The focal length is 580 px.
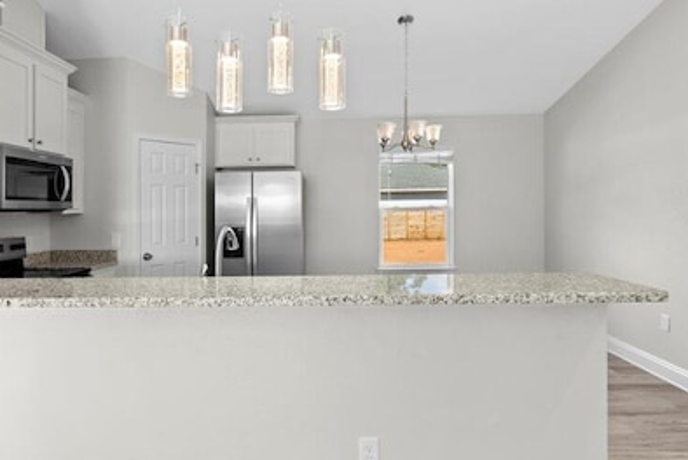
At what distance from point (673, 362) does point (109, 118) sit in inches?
174

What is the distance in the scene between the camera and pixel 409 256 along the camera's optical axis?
620 cm

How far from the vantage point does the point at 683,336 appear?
4074 millimetres

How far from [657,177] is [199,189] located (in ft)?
11.8

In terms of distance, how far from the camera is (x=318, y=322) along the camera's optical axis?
1960 mm

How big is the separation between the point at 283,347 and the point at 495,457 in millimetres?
791

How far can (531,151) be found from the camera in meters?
6.20

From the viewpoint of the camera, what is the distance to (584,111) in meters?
5.32

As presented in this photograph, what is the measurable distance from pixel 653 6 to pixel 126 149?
395 cm

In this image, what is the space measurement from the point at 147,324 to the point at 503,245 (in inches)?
192

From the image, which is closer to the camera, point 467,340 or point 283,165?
point 467,340

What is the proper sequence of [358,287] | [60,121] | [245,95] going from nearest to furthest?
[358,287], [60,121], [245,95]

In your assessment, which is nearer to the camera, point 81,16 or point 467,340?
point 467,340

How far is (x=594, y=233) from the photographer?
5163 mm

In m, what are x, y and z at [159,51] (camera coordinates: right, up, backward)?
(-1.40, 1.35, -4.29)

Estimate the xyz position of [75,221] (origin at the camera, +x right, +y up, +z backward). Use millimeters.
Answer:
(-2027, 67, -4272)

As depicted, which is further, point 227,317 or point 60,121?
point 60,121

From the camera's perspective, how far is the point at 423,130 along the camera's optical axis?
408 centimetres

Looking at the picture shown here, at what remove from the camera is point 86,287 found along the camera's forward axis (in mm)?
1814

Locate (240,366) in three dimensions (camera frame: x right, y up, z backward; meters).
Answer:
(-0.35, -0.46, -1.96)

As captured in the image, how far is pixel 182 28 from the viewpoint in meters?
1.88

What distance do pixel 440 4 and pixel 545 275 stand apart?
2.53 meters

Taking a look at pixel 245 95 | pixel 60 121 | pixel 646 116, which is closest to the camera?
pixel 60 121
